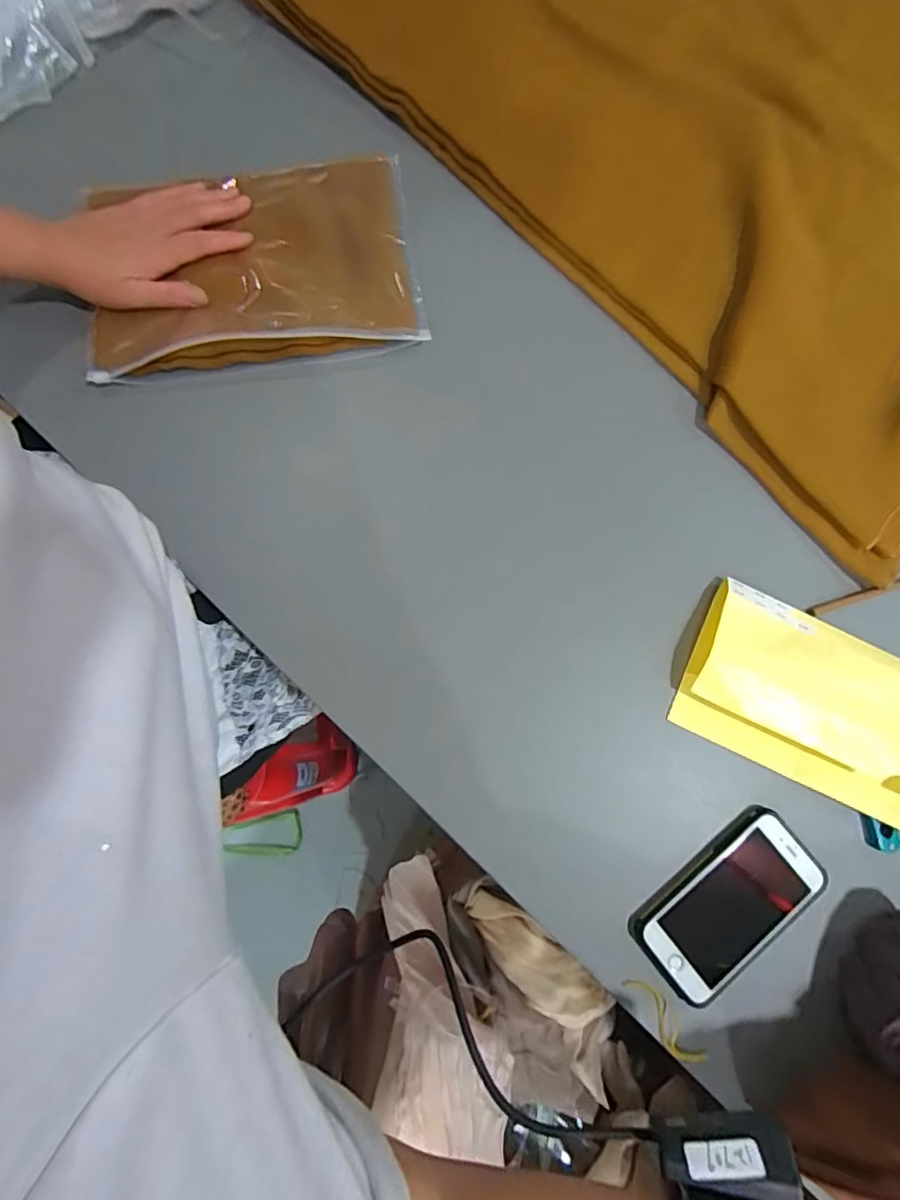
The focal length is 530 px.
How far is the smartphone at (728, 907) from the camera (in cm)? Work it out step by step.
Edges: (658, 973), (798, 841)
Actual size across the line of sight ≈ 14.2 cm
Size in the image = √((798 − 658)² + (973 − 841)²) = 192 px
Distance from the camera = focal length × actual size ÷ size in the image = 530 × 14.2 ÷ 192 = 39.2 cm
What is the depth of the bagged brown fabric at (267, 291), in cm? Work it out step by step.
Edges: (89, 338), (419, 293)
Actual size across the line of sight ≈ 29.4 cm
Size in the image = √((419 − 89)² + (338 − 293)²) = 333 px
Distance from the camera = focal length × actual size ÷ size in the image = 530 × 29.4 ÷ 333 = 46.8 cm
